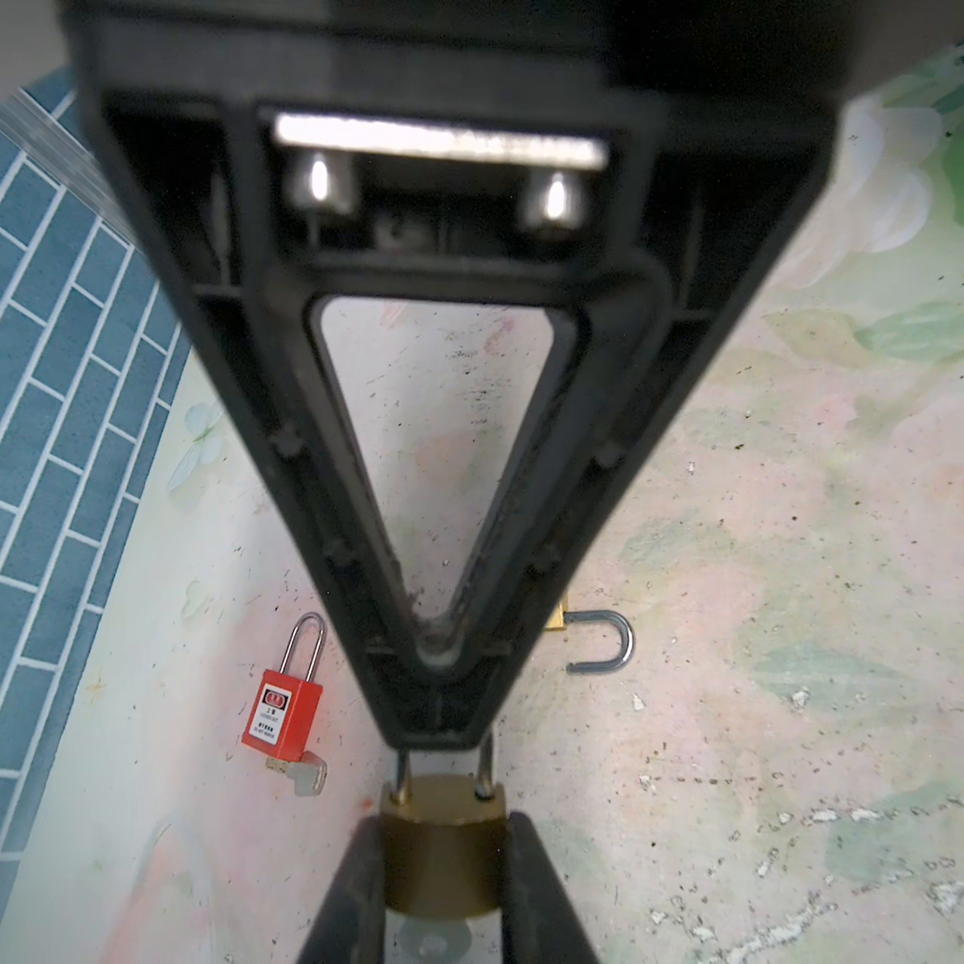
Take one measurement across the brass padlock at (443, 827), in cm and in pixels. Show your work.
Physical size ≈ 2.0 cm
Endpoints: (380, 832), (505, 823)
Apparent size = √((505 − 380)² + (832 − 823)²) = 125 px
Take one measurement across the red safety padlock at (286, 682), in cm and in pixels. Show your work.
Physical size ≈ 4.1 cm
Endpoints: (264, 674), (320, 694)
Apparent size = √((320 − 264)² + (694 − 674)²) = 59 px
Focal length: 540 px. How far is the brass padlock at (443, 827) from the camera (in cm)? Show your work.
Depth = focal length × physical size / apparent size = 540 × 2.0 / 125 = 8.6 cm
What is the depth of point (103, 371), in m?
0.618
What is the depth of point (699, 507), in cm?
26.7
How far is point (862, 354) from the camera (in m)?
0.254
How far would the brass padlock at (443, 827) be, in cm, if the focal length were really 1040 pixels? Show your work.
Depth = focal length × physical size / apparent size = 1040 × 2.0 / 125 = 16.6 cm
